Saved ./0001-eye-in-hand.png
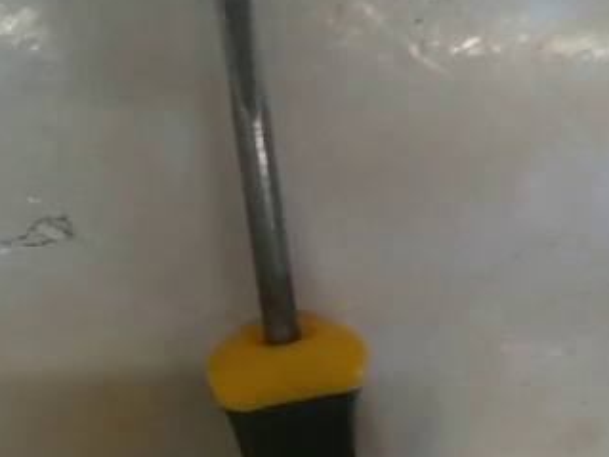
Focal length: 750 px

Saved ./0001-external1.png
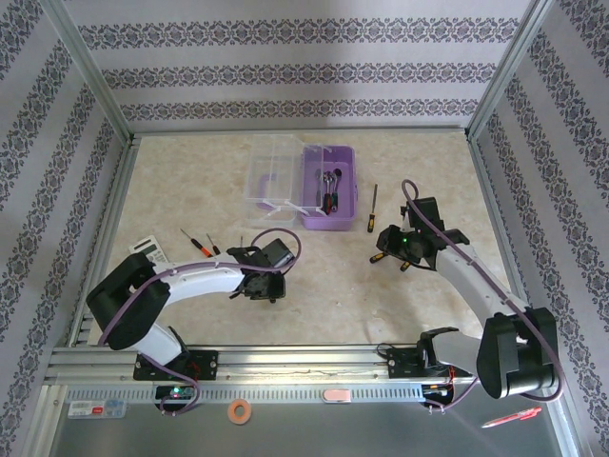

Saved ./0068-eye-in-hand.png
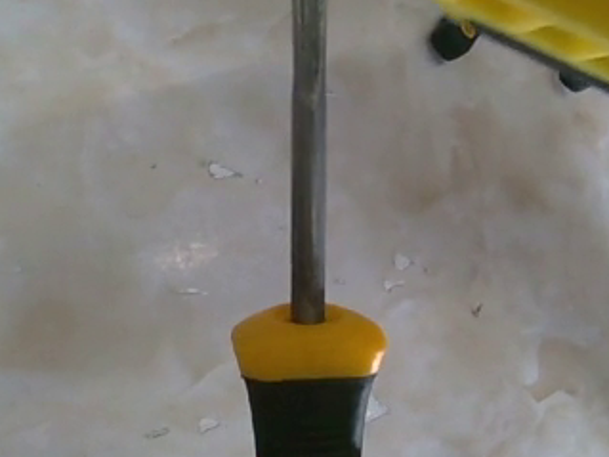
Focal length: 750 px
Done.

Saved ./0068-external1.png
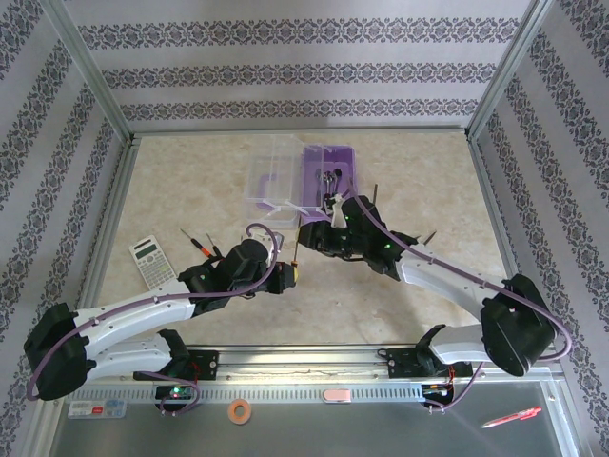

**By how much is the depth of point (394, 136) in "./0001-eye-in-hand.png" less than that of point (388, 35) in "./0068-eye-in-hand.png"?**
223 mm.

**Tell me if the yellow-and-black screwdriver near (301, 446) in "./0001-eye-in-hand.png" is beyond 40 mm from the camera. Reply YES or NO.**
YES.

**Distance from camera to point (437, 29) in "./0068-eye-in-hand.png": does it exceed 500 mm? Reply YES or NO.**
NO.

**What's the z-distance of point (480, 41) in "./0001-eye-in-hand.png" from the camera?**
83 mm.

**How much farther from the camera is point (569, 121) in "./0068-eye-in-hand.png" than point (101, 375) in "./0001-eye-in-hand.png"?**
285 mm.

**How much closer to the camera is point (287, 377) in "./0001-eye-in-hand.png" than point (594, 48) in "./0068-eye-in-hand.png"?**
24 mm.

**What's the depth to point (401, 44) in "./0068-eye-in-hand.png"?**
311 mm.

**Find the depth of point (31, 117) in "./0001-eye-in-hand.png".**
78 mm.

